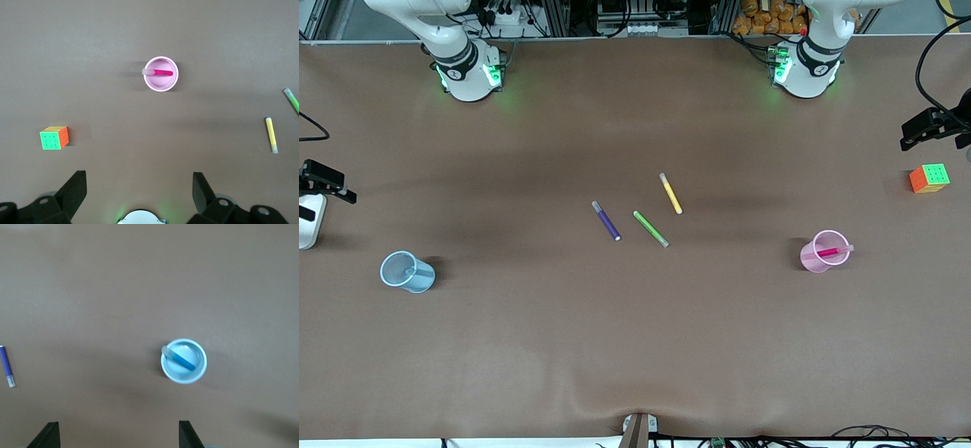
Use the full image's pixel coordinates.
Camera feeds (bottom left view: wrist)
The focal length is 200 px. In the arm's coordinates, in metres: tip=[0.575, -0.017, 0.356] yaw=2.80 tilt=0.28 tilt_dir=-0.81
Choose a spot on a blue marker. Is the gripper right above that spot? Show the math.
Blue marker: at (179, 358)
Where the gripper would land: (162, 374)
Offset right in the image ≈ 0.044 m
Offset up in the image ≈ 0.042 m
Image right, in the arm's axes = (cos(yaw), sin(yaw)) = (cos(2.80), sin(2.80)) = (-0.942, 0.335)
Image up, in the arm's axes = (-sin(yaw), cos(yaw)) = (-0.335, -0.942)
Move = offset right * image right + offset up * image up = 0.044 * (-0.942, 0.335) + 0.042 * (-0.335, -0.942) = (-0.056, -0.025) m
Goal = tip + move = (0.575, -0.017) + (-0.056, -0.025) = (0.519, -0.042) m
Length of the move = sqrt((-0.056)^2 + (-0.025)^2) = 0.061 m
Lined up (within 0.02 m)? 0.061 >= 0.02, so no
